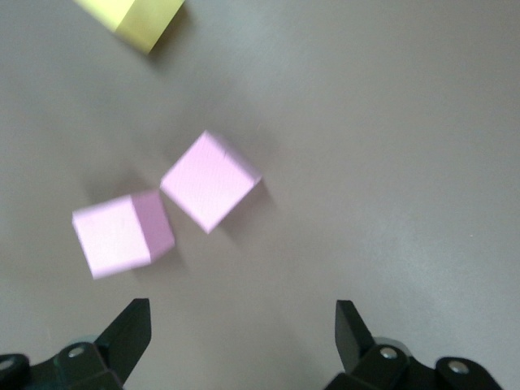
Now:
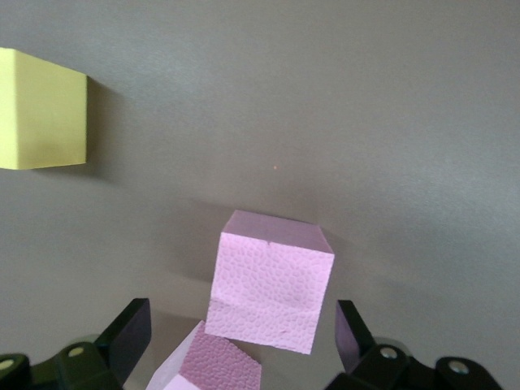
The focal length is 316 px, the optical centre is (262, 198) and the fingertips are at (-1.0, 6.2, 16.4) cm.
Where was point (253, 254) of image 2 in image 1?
[213, 156]
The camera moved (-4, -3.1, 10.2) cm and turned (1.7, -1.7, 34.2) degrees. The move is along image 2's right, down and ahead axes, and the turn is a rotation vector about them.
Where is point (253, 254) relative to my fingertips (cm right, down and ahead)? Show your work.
In image 1: (213, 156)
Lens distortion: small
Without the rotation = (213, 156) rotated by (-1.7, 1.7, -34.2) degrees = (210, 197)
Shift in y = 197 - 254 = -57 px
Pixels from centre = 197 - 198 = -1 px
Depth = (focal length × move down - pixels from centre × move ahead) / shift = (316 × (-3.1) - (-1) × 10.2) / (-57) = (-979.6 - (-10.2)) / (-57) = -969.4 / (-57) = 17.0 cm
Right of the camera = (x - centre x) × depth / focal length = (253 - 262) × 17.0 / 316 = -0.5 cm
Down from the camera = (y - centre y) × depth / focal length = (254 - 198) × 17.0 / 316 = 3.0 cm
From the fingertips = (right, down, depth) - fingertips = (-0.5, 3.0, 17.0) - (-1.0, 6.2, 16.4) = (0.5, -3.2, 0.6) cm
Would closing now pinch that exact spot? no
